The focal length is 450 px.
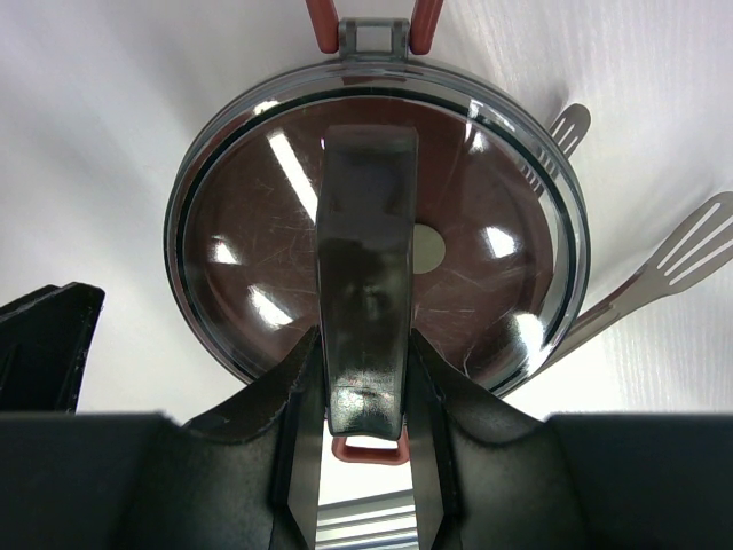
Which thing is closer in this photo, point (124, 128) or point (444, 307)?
point (444, 307)

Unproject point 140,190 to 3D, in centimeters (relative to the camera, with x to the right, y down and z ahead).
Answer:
(-13.6, -5.2, 26.2)

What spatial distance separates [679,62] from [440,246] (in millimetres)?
163

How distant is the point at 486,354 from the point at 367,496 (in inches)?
12.79

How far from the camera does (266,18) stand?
20.8 cm

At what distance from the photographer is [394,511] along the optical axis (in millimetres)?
442

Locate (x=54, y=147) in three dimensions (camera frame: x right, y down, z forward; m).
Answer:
(-0.178, -0.075, 0.250)

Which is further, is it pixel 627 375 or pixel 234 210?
pixel 627 375

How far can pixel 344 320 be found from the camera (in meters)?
0.113

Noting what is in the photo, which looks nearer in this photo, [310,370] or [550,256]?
[310,370]

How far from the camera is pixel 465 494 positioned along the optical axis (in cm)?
5.3

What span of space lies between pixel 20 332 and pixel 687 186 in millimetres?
319

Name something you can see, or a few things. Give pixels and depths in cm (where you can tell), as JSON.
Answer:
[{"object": "lid handle", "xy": [367, 229], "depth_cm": 10.5}, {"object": "clear lid", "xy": [241, 264]}]

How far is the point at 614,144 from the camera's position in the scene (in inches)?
9.11

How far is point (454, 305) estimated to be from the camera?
0.530ft

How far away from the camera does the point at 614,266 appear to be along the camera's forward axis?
0.271 metres

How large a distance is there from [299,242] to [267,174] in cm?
2.5

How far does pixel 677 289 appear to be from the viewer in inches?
9.84
